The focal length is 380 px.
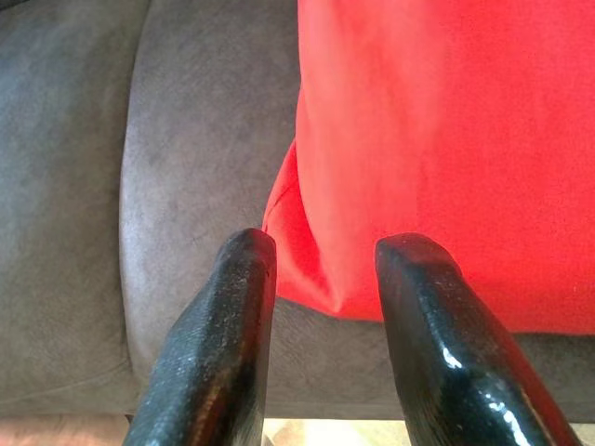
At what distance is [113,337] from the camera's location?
309 mm

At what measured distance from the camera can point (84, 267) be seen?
1.046ft

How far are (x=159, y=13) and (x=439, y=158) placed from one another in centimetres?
37.1

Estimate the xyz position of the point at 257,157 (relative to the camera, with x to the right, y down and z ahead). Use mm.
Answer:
(-29, -45, 263)

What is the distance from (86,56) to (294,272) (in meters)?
0.351

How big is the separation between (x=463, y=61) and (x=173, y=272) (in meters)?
0.231

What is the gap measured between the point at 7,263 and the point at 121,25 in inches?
10.67

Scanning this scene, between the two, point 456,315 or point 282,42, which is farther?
point 282,42

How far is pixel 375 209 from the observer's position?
0.485 feet

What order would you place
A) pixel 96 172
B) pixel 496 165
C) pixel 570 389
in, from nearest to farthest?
pixel 496 165
pixel 570 389
pixel 96 172

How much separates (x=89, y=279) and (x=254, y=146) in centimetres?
18.4

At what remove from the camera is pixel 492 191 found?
0.421 ft

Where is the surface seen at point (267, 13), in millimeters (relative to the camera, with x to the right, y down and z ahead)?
(-26, -170, 305)

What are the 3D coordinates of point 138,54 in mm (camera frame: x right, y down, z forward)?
(-159, -167, 372)

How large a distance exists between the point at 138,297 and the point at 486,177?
0.260m

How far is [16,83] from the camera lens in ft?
1.302

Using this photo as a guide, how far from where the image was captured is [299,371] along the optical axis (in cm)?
24.9

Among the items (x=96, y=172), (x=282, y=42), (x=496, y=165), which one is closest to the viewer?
(x=496, y=165)

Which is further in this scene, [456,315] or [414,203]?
[414,203]

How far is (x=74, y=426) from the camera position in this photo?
349 millimetres

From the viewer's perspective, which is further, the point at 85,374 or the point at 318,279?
the point at 85,374

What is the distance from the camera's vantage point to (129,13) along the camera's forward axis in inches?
16.39

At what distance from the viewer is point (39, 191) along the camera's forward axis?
0.338 metres
